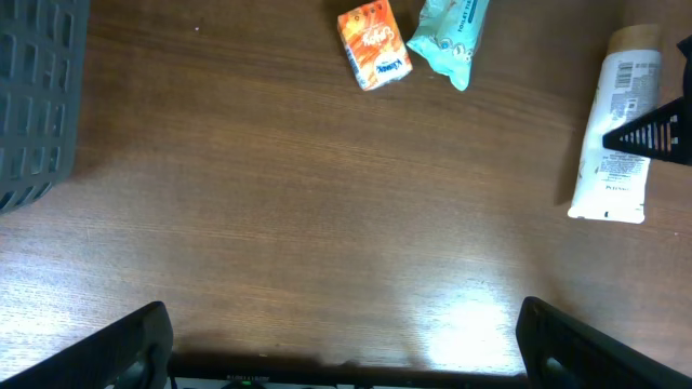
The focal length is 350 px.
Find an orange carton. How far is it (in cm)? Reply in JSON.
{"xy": [369, 30], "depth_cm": 34.1}
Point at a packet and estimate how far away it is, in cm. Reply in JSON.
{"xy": [446, 39], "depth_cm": 33.7}
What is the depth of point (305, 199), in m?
0.380
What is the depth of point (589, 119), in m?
0.406
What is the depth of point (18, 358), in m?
0.355
